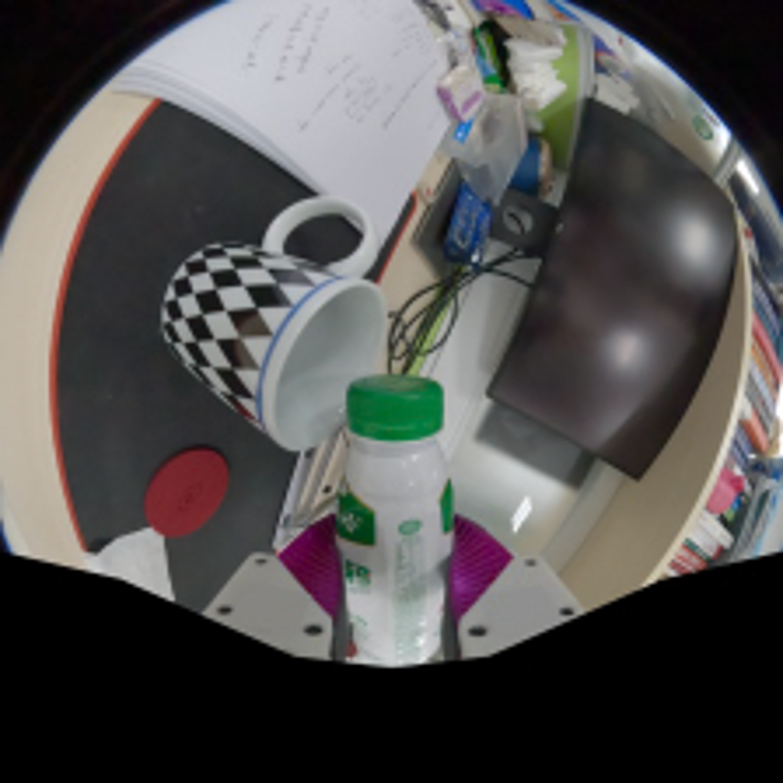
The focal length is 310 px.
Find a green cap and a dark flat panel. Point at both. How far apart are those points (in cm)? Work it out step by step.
Green cap: pixel (396, 407), depth ~ 9.5 cm
Dark flat panel: pixel (613, 298), depth ~ 32.7 cm
Gap across the image ~ 33.2 cm
Depth gap = 32.7 - 9.5 = 23.2 cm
Distance = sqrt(gap across the image**2 + depth gap**2) = sqrt(33.2**2 + 23.2**2) = 40.5 cm
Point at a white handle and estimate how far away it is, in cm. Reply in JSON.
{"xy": [316, 232], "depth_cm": 19.1}
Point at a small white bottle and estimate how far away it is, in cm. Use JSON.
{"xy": [393, 526], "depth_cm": 9.8}
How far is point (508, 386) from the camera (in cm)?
43.8
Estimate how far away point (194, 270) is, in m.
0.109
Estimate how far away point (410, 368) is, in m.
0.530
